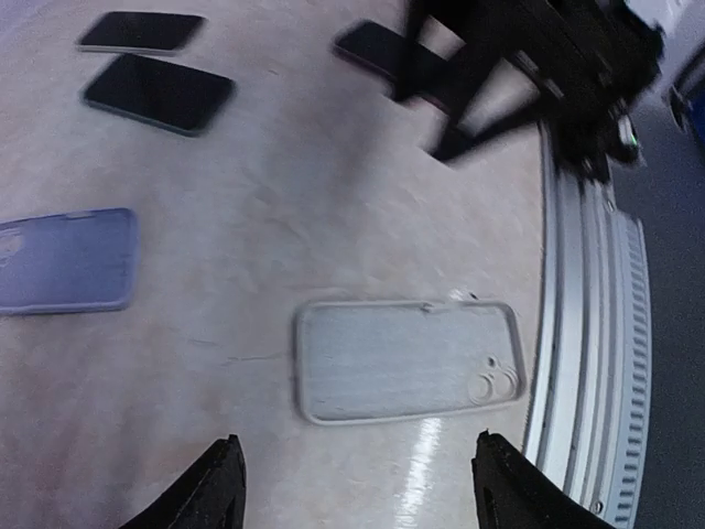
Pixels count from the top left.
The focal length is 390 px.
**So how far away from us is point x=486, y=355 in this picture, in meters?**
about 0.247 meters

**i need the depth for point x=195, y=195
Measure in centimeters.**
about 26.1 centimeters

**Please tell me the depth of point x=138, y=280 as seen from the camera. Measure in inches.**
about 9.1 inches

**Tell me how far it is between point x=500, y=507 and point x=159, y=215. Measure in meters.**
about 0.263 meters

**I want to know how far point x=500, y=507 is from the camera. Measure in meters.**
about 0.074 meters

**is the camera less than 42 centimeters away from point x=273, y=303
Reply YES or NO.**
YES

